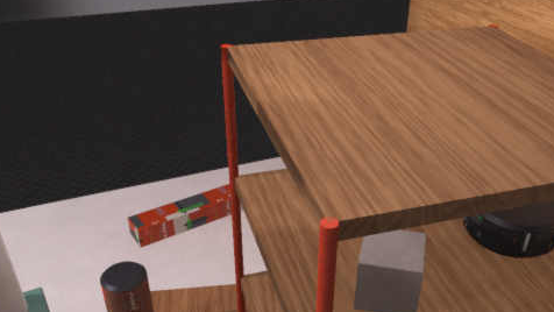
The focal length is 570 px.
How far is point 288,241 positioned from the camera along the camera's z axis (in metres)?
0.49

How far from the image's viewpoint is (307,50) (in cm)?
50.9

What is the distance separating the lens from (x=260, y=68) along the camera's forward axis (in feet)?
1.55

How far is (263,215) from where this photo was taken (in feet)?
1.72

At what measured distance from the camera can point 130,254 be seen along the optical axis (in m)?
0.92

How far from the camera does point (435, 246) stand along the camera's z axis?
0.48 metres

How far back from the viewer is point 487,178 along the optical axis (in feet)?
1.06

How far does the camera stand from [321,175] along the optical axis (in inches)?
12.92
